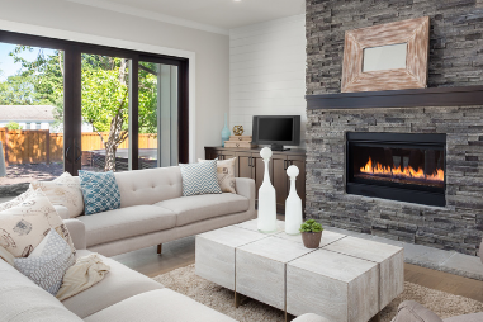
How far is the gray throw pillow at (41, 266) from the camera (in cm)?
177.8
